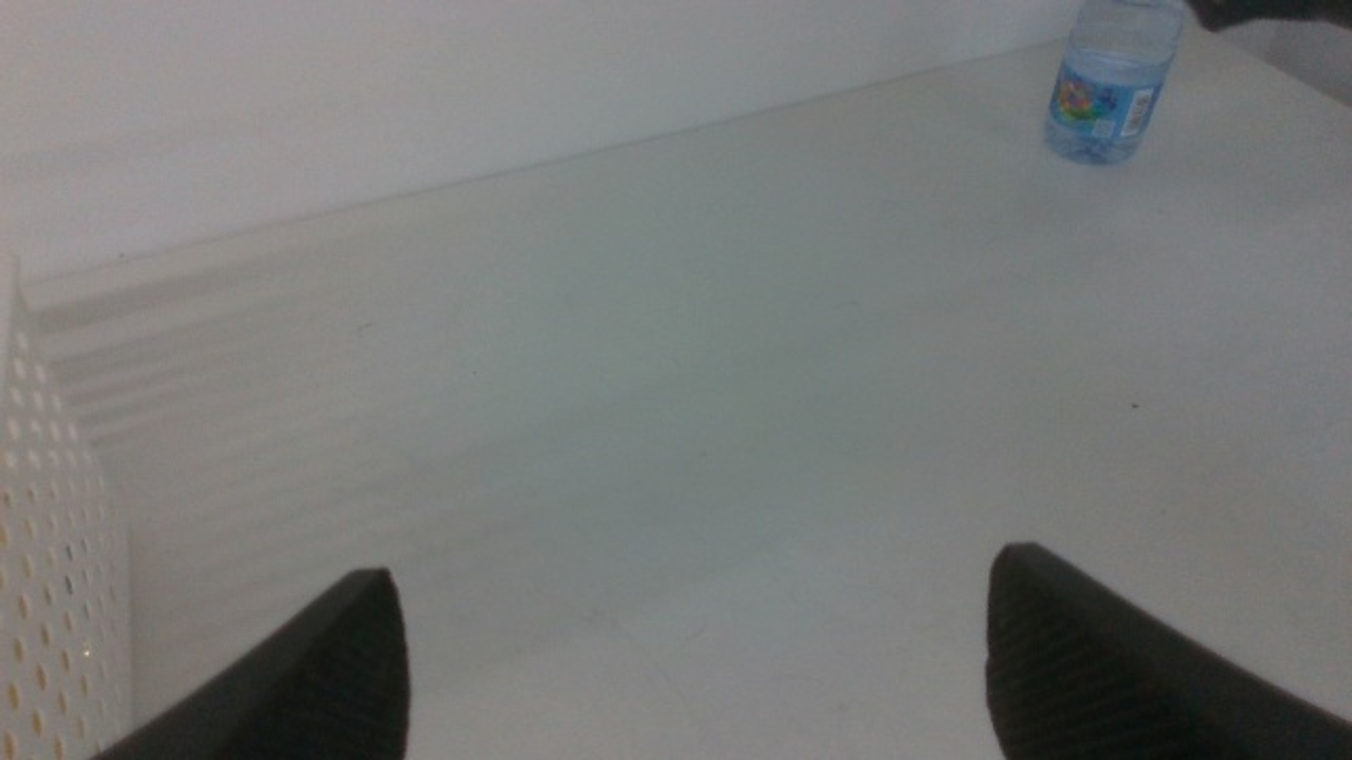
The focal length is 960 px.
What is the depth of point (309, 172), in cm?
60.9
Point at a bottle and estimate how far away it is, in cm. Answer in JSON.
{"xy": [1124, 34], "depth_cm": 59.6}
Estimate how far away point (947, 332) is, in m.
0.545
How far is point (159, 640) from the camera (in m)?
0.406
